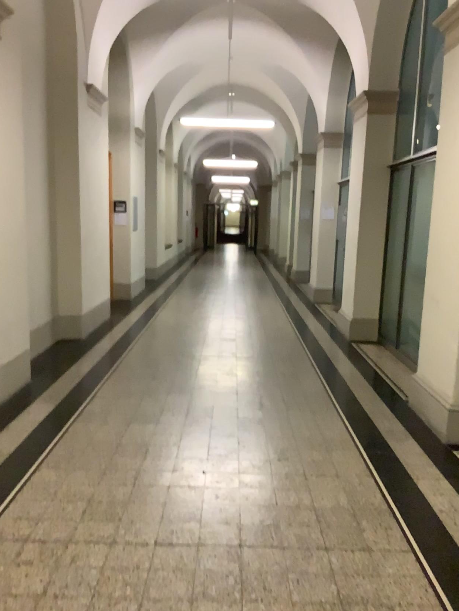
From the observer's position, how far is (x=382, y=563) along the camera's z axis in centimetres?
267

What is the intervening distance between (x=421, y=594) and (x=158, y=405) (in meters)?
2.75

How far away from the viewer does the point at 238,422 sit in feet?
14.7

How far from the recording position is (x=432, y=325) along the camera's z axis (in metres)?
4.44

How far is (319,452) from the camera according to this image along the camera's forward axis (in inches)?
155

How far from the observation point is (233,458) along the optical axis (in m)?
3.78

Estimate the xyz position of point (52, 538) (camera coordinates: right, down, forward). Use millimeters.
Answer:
(-832, 1100, 2789)

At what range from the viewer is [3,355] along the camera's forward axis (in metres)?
4.65

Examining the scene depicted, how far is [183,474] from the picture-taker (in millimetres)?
3515

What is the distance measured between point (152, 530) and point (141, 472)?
0.67 meters

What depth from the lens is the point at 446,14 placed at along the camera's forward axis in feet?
13.3

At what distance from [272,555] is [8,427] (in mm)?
2249

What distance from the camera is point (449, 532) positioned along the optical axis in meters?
2.96

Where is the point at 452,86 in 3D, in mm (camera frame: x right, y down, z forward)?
(1529, -1500, 4110)

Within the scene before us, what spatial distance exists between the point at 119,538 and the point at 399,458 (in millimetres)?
1951

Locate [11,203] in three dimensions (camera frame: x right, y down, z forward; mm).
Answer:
(-1707, -799, 4685)

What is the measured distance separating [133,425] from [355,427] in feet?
5.44

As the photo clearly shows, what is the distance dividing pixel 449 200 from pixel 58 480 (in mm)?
3179
